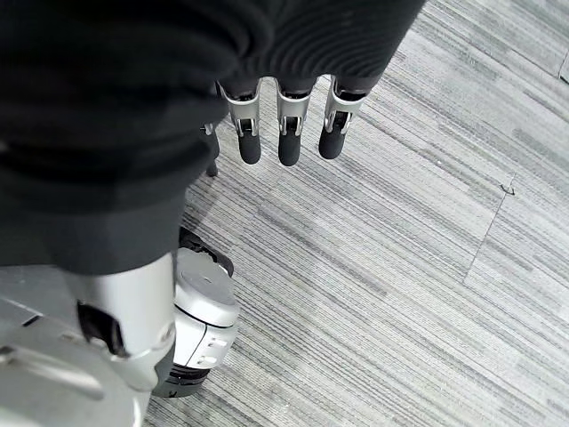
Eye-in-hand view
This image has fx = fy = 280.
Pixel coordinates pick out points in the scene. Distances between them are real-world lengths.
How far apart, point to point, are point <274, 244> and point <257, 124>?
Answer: 433 mm
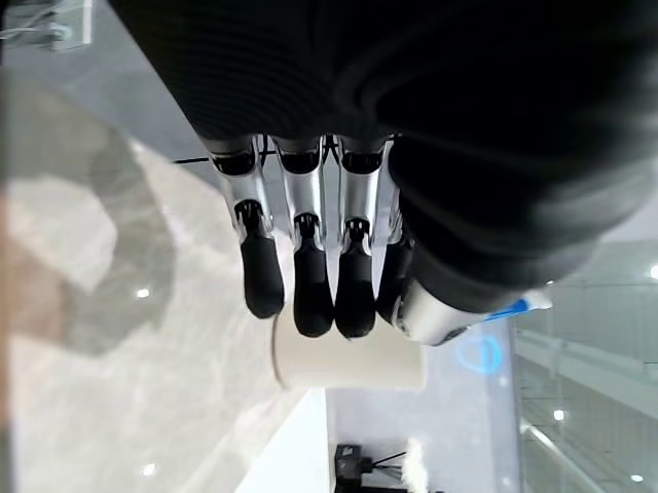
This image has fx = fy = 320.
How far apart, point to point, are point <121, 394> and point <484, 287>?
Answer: 151 mm
